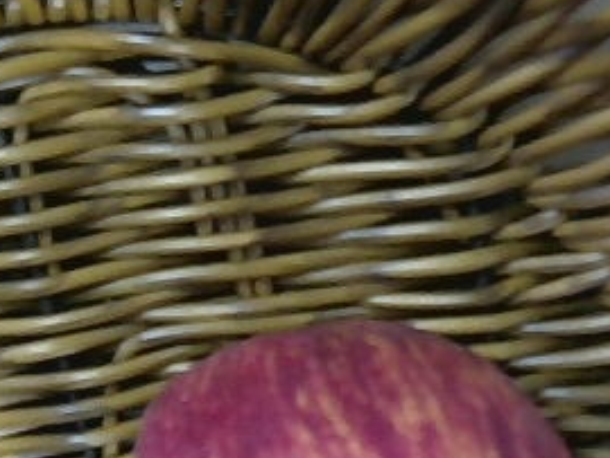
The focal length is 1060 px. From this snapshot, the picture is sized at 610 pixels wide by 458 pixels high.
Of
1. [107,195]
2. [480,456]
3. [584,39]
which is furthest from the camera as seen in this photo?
[107,195]

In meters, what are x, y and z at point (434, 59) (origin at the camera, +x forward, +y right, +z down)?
(0.160, 0.020, -0.026)

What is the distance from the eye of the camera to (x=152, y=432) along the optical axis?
0.422 feet

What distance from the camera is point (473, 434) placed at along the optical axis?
0.117m

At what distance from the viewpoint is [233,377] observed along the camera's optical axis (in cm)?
12.6

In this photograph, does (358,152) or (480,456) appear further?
(358,152)

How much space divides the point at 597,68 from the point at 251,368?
66 mm

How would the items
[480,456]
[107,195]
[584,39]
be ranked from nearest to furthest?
[480,456] → [584,39] → [107,195]

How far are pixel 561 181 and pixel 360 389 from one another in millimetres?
64

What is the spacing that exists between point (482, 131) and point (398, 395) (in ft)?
0.207

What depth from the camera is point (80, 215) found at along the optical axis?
16.8 centimetres

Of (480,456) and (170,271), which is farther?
(170,271)

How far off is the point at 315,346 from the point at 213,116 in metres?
0.051

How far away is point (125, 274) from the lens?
17.2 centimetres

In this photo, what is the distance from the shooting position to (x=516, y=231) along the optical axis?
173 mm

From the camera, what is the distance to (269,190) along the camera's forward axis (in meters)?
0.172

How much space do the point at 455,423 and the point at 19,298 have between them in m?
0.084

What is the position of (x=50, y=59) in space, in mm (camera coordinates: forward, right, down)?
(160, -39, -26)

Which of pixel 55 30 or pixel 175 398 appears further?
pixel 55 30

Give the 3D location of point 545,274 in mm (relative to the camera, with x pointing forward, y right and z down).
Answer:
(176, 40, 7)

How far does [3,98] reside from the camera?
0.162m

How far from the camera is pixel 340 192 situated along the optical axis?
172mm

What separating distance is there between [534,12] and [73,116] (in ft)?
0.233
